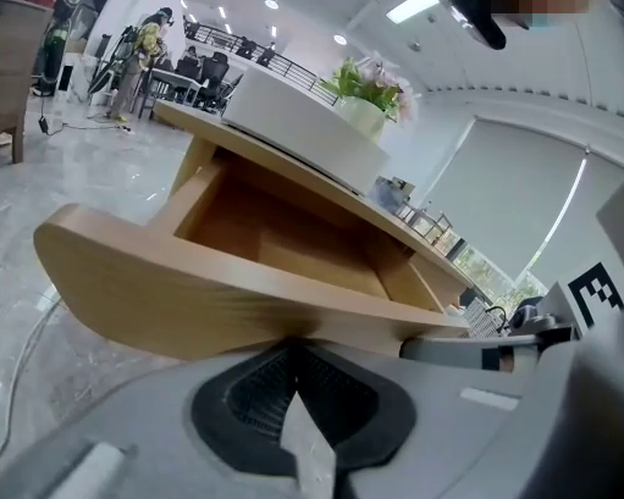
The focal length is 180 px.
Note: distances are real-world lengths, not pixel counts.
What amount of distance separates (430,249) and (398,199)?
2593 millimetres

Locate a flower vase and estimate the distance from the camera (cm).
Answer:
(363, 105), 28.0 cm

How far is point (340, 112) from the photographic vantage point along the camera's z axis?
0.981 feet

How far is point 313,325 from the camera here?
10.2cm

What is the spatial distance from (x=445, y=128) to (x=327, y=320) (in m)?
3.75

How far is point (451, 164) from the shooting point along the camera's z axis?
2.35 meters

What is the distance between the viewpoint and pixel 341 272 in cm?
28.4

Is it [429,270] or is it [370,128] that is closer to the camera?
[370,128]

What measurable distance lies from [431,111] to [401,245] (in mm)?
3978

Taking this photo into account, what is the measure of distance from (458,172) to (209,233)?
326.2cm

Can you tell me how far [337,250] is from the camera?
0.33 m

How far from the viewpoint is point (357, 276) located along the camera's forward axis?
0.999ft

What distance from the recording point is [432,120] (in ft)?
8.49

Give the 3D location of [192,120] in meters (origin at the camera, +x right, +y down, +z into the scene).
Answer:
(-0.109, -0.122, 0.129)

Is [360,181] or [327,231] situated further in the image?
[327,231]

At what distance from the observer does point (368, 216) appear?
0.722ft

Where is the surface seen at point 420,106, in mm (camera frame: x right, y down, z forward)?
(2217, -2822, 2849)

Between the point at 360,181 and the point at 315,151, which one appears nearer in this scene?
the point at 315,151
